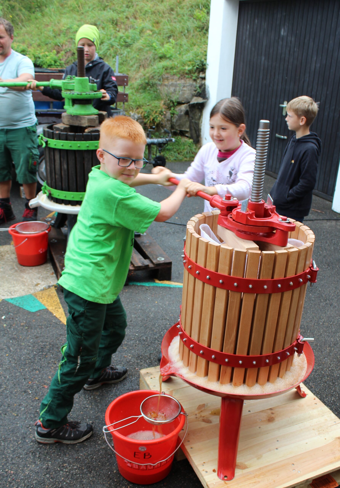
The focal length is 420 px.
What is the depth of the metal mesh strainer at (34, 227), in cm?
424.2
